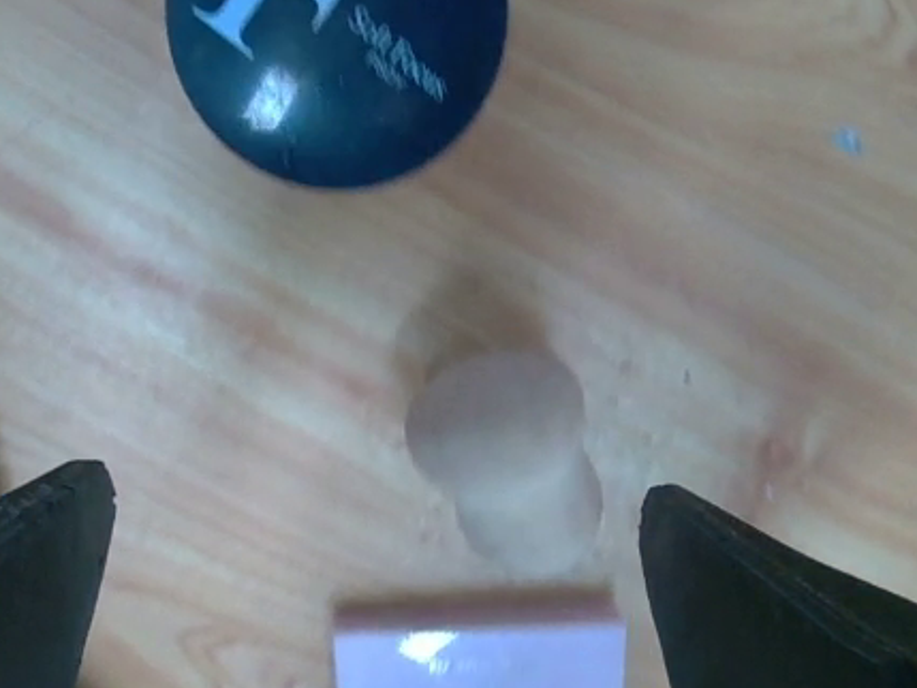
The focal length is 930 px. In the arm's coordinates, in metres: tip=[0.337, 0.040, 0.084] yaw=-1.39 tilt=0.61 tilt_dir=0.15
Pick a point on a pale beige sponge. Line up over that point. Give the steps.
Pale beige sponge: at (496, 417)
Where the gripper would land: (371, 381)
Offset right in the image ≈ 0.025 m
Offset up in the image ≈ 0.003 m
Image right, in the arm's axes = (cos(yaw), sin(yaw)) = (cos(-1.39), sin(-1.39)) = (0.180, -0.984)
Image up, in the arm's axes = (-sin(yaw), cos(yaw)) = (0.984, 0.180)
Move = offset right × image right + offset up × image up = 0.025 × (0.180, -0.984) + 0.003 × (0.984, 0.180) = (0.007, -0.024) m
Goal = tip + move = (0.337, 0.040) + (0.007, -0.024) = (0.344, 0.016) m
Length of the move = √(0.007² + (-0.024)²) = 0.025 m
Already lined up (within 0.02 m)? 0.025 ≥ 0.02, so no
